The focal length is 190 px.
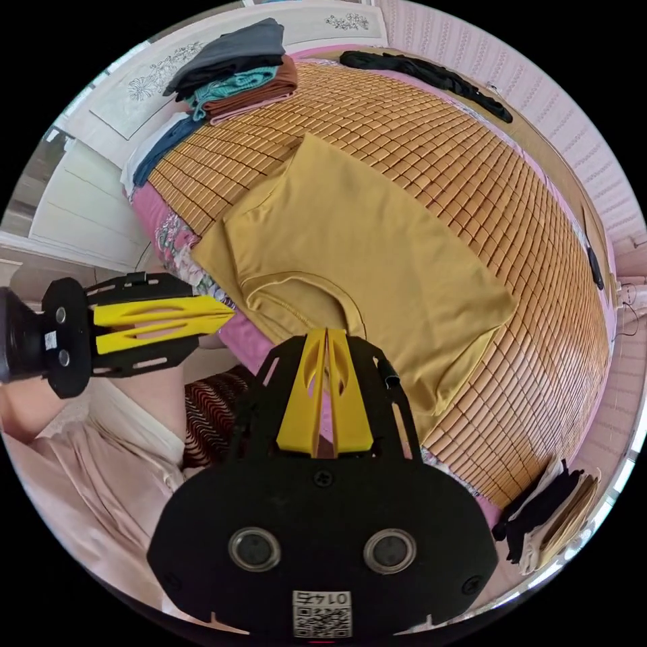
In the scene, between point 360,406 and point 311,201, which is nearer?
point 360,406

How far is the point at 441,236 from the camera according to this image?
0.243 metres

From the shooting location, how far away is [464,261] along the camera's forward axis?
0.787 ft

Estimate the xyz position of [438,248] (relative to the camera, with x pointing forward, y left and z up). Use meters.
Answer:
(0.242, -0.173, 0.126)

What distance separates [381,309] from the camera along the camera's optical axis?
247 millimetres

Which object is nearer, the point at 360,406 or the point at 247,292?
the point at 360,406

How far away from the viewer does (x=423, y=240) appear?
244 millimetres

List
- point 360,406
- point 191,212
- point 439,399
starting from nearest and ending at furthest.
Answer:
point 360,406, point 439,399, point 191,212

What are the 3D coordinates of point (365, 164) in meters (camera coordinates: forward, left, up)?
(0.250, -0.071, 0.290)

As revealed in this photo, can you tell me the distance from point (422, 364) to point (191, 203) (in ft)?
1.699

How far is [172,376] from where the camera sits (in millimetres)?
295

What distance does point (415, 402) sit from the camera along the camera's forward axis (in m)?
0.230

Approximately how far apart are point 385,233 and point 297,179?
0.172 m

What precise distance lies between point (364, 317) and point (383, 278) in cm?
6.0

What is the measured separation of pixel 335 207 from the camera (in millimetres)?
250

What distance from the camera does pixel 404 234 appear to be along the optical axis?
0.245 metres

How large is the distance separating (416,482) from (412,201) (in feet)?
1.143

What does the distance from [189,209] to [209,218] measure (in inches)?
3.14

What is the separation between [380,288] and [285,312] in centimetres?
13.4

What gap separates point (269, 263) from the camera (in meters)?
0.257

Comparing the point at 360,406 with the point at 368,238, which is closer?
the point at 360,406

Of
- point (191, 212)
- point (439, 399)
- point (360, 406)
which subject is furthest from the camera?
point (191, 212)

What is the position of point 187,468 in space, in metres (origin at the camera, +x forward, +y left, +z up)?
(0.272, 0.291, -0.289)
